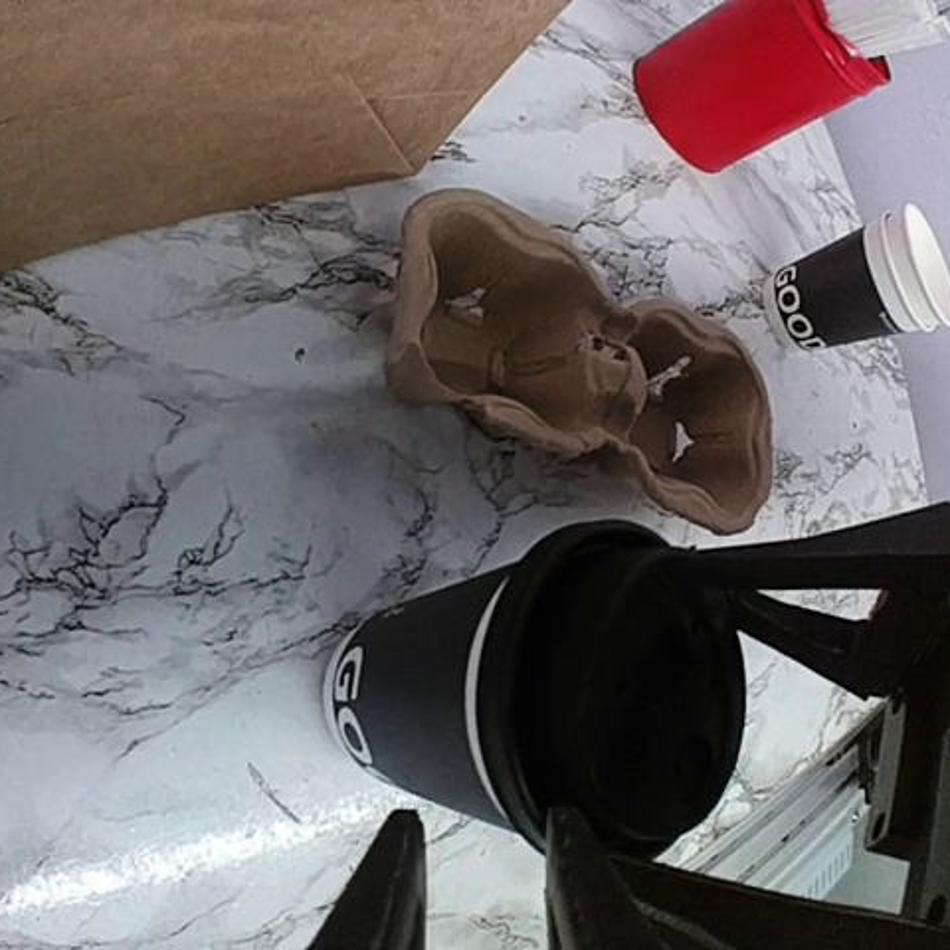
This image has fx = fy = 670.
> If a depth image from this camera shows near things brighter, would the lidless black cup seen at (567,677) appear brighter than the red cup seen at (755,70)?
yes
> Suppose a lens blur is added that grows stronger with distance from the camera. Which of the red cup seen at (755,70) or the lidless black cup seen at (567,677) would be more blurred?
the red cup
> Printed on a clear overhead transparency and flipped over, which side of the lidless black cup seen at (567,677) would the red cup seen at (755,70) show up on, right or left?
left
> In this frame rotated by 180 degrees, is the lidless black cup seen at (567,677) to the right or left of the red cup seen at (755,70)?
right
